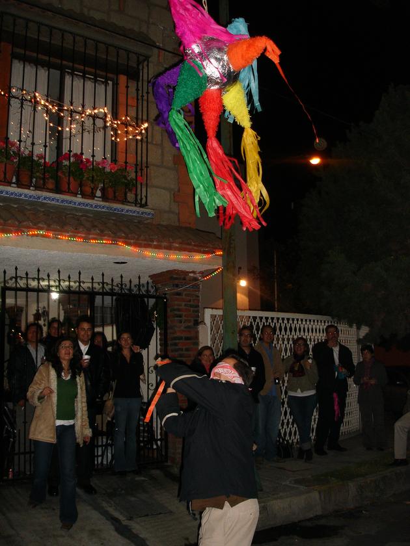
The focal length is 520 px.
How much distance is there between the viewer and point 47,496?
607cm

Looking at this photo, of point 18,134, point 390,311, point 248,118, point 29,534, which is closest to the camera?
point 29,534

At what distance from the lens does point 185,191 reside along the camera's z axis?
843cm

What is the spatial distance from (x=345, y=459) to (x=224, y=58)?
627cm

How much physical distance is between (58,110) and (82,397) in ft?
15.0

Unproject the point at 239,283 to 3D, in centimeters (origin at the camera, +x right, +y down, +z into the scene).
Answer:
(160, 46, 2381)

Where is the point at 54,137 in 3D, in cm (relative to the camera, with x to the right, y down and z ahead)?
(-231, -208, 798)

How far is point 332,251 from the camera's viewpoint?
35.5 ft

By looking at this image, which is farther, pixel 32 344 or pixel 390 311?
pixel 390 311

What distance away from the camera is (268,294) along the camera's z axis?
27.2m

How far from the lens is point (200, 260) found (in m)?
7.53

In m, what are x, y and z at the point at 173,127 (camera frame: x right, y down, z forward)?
(-0.34, -1.59, 5.65)

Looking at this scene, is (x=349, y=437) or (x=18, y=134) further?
(x=349, y=437)

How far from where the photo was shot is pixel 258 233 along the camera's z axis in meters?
27.1

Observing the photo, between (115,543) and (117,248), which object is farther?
(117,248)

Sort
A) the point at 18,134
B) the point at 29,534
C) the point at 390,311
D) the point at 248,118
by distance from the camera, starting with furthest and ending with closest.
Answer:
the point at 390,311 → the point at 18,134 → the point at 248,118 → the point at 29,534

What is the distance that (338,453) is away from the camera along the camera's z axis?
872 centimetres

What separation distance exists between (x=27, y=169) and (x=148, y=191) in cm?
185

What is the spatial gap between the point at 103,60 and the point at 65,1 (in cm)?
96

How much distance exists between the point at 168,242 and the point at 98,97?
3035 mm

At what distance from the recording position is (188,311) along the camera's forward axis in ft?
26.7

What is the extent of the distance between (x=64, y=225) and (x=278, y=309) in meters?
20.1

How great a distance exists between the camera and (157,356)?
4273 mm
